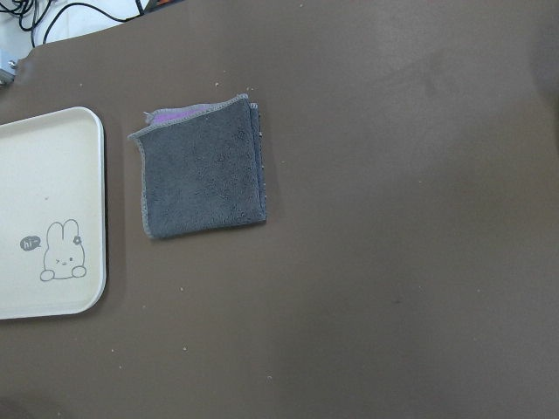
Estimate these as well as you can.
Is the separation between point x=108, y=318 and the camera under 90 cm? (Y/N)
Y
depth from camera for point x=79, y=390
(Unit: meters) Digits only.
0.402
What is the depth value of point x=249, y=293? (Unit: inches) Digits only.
14.5
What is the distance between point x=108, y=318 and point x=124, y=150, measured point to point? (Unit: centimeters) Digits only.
17.4
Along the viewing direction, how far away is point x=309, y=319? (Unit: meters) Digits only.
0.350
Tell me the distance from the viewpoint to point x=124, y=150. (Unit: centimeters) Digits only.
43.0
